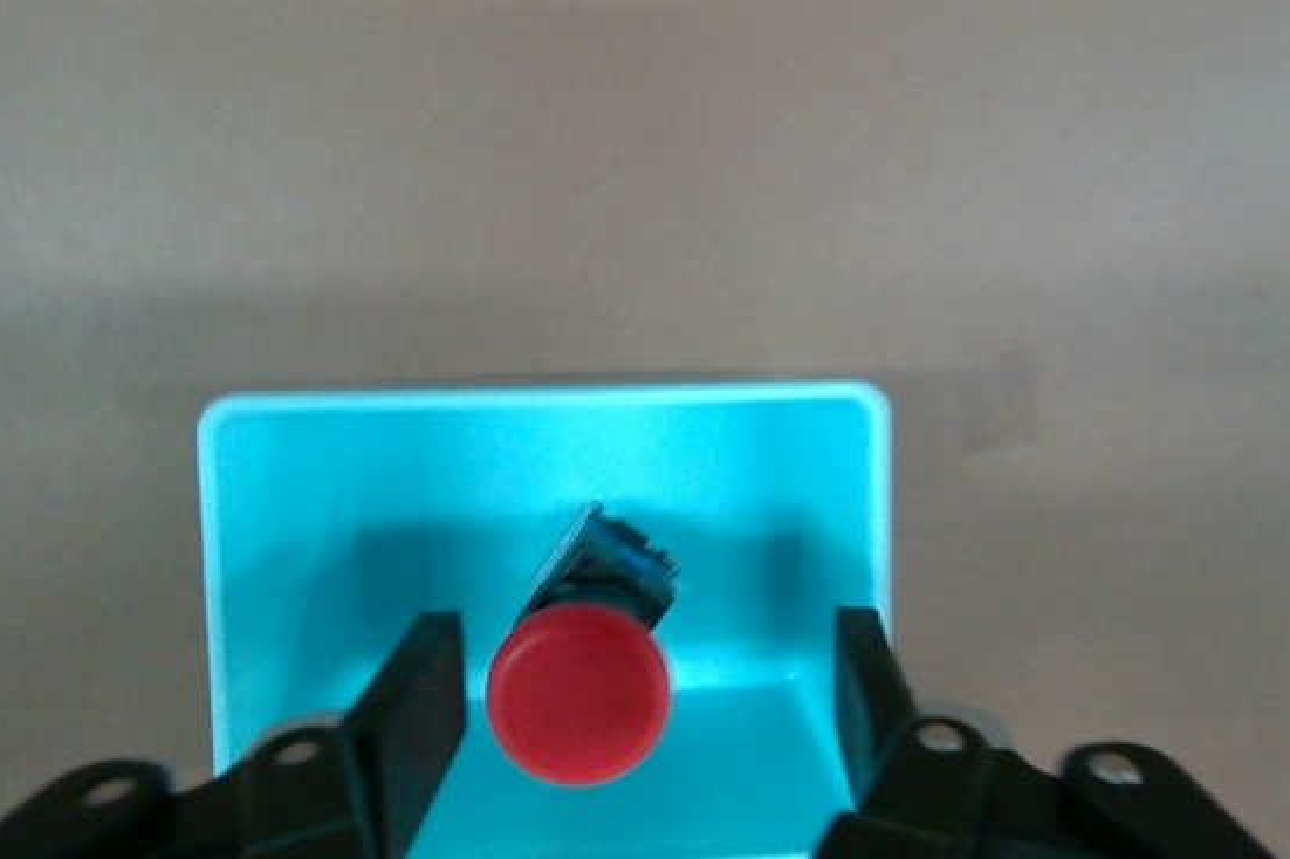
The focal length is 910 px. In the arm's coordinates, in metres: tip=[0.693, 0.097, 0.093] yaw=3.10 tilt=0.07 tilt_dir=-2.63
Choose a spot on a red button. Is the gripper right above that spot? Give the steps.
Red button: at (577, 684)
Spot straight below the gripper: (653, 501)
Offset right in the picture ≈ -0.015 m
Offset up in the picture ≈ -0.014 m
Picture right, in the arm's axes = (cos(yaw), sin(yaw)) = (cos(3.10), sin(3.10)) = (-0.999, 0.042)
Picture up, in the arm's axes = (-sin(yaw), cos(yaw)) = (-0.042, -0.999)
Move = offset right × picture right + offset up × picture up = -0.015 × (-0.999, 0.042) + (-0.014) × (-0.042, -0.999) = (0.016, 0.013) m
New position = tip + move = (0.693, 0.097) + (0.016, 0.013) = (0.709, 0.110) m
Length of the move = √(0.016² + 0.013²) = 0.021 m
Lined up (within 0.02 m)? 0.021 ≥ 0.02, so no
